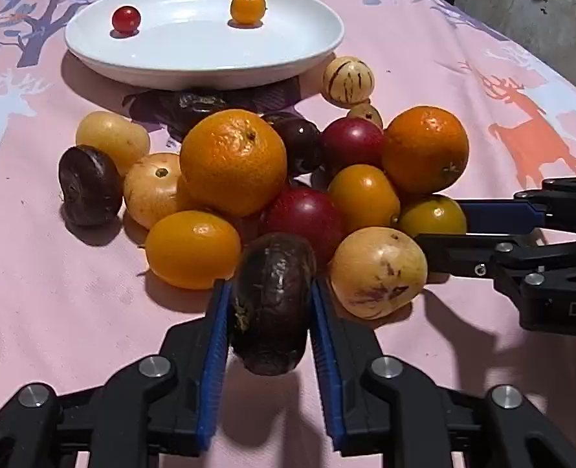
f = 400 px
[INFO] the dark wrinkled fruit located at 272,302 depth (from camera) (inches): 4
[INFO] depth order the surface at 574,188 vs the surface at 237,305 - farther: surface at 574,188
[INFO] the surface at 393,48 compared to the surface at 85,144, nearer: surface at 85,144
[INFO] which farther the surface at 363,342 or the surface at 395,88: surface at 395,88
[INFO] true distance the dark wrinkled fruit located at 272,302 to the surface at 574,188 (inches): 7
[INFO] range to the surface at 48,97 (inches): 10
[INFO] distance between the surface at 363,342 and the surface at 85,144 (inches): 6
